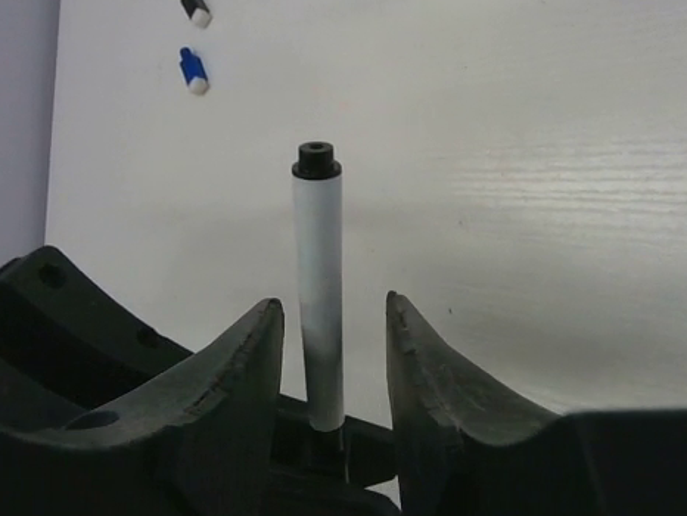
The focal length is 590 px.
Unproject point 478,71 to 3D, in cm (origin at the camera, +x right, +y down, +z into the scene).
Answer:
(6.8, -9.4, 28.8)

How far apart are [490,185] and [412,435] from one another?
226 mm

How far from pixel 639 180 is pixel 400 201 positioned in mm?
122

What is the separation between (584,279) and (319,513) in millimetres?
164

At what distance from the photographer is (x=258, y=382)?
10.7cm

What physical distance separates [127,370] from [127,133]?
40.2 centimetres

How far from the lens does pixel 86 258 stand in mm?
563

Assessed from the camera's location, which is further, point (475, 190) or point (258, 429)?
point (475, 190)

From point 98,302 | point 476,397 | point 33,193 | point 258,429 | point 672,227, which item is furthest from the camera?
point 33,193

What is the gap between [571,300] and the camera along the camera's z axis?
0.26 meters

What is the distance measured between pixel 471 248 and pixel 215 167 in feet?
0.72

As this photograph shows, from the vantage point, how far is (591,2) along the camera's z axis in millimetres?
250

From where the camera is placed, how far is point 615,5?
0.24 m

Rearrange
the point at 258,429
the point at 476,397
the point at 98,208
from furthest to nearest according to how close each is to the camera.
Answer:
the point at 98,208
the point at 258,429
the point at 476,397

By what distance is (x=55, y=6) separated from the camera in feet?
2.07

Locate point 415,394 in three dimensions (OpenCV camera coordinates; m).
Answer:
(0.011, 0.020, 0.088)

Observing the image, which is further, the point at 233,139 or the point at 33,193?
the point at 33,193

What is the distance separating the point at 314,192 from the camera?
11.4 centimetres

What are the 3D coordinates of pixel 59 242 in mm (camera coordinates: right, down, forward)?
(-293, -16, 603)

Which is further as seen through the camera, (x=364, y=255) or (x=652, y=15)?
(x=364, y=255)

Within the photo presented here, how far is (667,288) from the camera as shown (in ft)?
0.76

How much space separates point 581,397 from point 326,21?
25.8 centimetres

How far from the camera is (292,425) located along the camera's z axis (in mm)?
160
